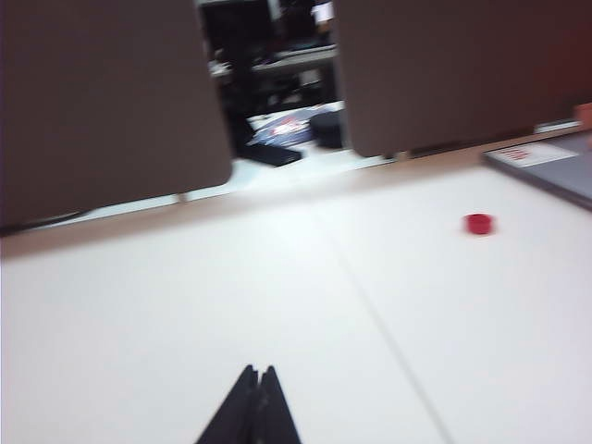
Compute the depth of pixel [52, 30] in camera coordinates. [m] about 0.56 meters
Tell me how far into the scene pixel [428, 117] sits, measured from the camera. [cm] about 72 centimeters
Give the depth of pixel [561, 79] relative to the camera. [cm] about 71 centimeters
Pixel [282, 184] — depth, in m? about 0.73 meters
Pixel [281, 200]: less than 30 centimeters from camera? no
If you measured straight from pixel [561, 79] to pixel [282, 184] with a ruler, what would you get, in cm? about 50 centimeters
